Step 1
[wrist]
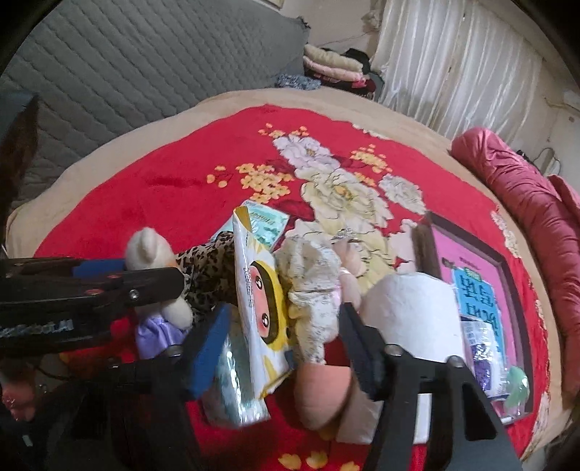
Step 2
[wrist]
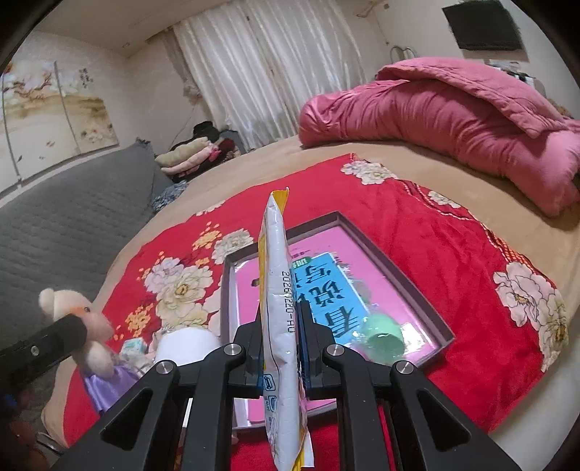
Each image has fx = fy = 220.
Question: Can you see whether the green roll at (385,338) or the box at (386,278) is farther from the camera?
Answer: The box

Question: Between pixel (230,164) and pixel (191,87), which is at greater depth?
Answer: Pixel (191,87)

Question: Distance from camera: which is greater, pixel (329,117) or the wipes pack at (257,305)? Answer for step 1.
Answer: Pixel (329,117)

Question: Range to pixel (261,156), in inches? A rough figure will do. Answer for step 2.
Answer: About 52 in

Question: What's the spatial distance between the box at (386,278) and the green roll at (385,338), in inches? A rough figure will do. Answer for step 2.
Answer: About 5 in

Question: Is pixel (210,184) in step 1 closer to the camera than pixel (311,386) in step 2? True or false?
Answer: False

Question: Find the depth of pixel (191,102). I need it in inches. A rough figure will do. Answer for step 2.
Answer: About 87 in

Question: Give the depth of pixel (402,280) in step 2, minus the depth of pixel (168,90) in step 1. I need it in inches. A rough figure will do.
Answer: -10 in

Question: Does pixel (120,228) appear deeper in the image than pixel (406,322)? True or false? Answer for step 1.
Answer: True

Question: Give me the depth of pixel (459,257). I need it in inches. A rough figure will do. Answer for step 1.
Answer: About 11 in

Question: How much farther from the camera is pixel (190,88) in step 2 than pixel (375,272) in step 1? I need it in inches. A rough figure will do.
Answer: 72 in

